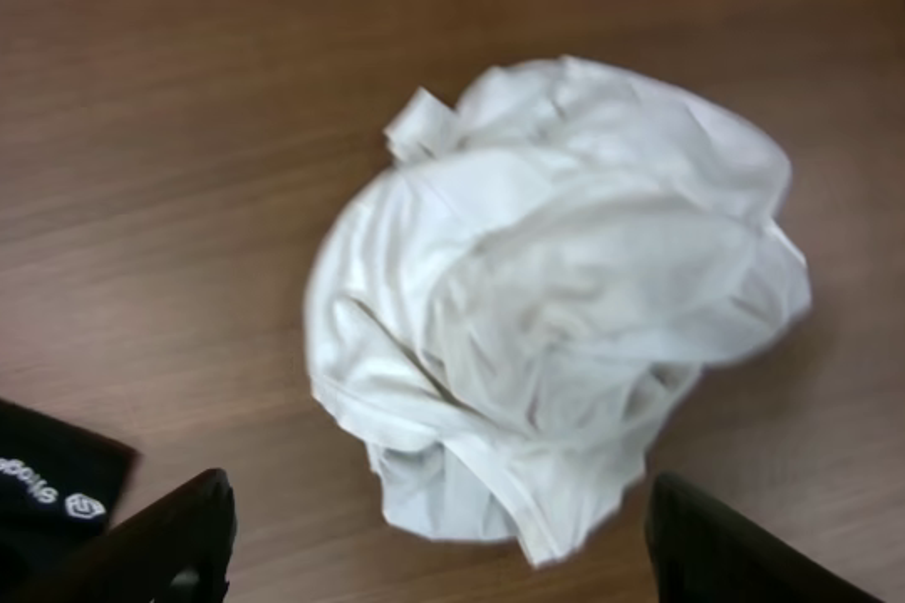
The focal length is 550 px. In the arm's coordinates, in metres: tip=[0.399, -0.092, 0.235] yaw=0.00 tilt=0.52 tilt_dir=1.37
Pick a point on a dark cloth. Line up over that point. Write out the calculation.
Dark cloth: at (17, 476)
Going straight down, the gripper lands at: (399, 379)
Error right in the picture ≈ -0.217 m
Error up in the picture ≈ -0.059 m
Picture right, in the arm's axes = (cos(yaw), sin(yaw)) = (cos(0.00), sin(0.00)) = (1.000, 0.000)
Picture up, in the arm's axes = (-sin(yaw), cos(yaw)) = (0.000, 1.000)
Move = error right * picture right + error up * picture up = -0.217 * (1.000, 0.000) + (-0.059) * (0.000, 1.000) = (-0.217, -0.059) m
Target = tip + move = (0.399, -0.092) + (-0.217, -0.059) = (0.182, -0.151) m
Length of the move = sqrt((-0.217)^2 + (-0.059)^2) = 0.225 m
Already lined up (within 0.02 m)? 0.225 >= 0.02, so no
